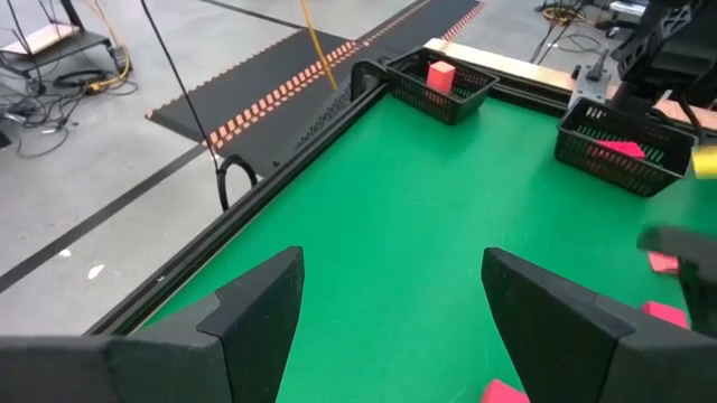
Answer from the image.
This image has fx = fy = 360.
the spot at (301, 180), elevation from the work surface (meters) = 0.000
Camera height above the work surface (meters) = 0.327
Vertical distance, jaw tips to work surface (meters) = 0.234
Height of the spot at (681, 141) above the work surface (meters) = 0.044
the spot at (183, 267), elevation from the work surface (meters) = 0.017
